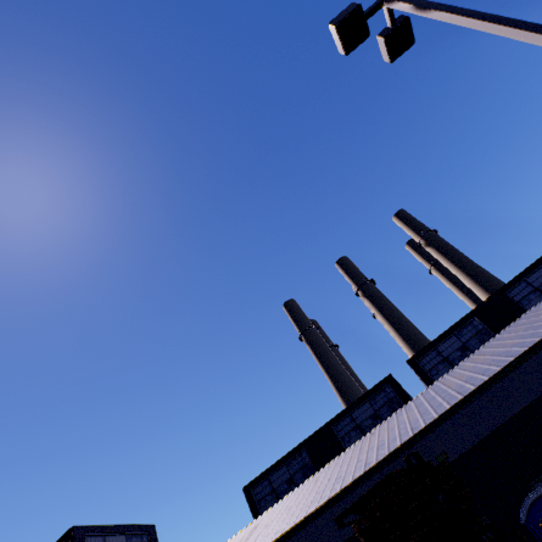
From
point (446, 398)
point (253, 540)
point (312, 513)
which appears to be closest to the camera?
point (312, 513)

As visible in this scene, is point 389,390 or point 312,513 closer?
point 312,513

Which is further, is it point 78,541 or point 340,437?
point 340,437

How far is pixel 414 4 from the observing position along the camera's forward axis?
22.3 ft

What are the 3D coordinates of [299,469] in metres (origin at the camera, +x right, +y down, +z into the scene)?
(1.60, 11.09, 22.35)

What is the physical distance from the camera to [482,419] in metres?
16.5

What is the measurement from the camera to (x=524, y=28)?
17.5 ft

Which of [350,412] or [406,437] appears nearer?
[406,437]

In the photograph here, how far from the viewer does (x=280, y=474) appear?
2271cm

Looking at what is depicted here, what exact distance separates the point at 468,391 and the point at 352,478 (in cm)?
452

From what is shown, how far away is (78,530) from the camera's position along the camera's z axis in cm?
1727

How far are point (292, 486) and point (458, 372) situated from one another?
1168 centimetres

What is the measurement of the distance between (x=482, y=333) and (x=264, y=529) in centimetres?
1443

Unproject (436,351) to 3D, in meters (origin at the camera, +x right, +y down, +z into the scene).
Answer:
(9.14, 4.39, 21.68)

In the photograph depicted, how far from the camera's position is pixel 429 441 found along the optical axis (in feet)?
56.2

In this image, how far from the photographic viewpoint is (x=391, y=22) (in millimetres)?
7791

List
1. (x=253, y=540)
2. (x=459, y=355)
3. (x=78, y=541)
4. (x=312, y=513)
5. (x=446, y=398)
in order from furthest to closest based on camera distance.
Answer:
(x=459, y=355) → (x=78, y=541) → (x=253, y=540) → (x=446, y=398) → (x=312, y=513)

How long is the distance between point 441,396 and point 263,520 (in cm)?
944

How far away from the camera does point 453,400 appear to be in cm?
1246

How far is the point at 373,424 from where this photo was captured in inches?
848

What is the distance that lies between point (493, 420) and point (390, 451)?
683 centimetres

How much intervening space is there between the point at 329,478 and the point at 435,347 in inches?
395

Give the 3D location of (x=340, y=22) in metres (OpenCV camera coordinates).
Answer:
(1.35, -4.79, 7.30)
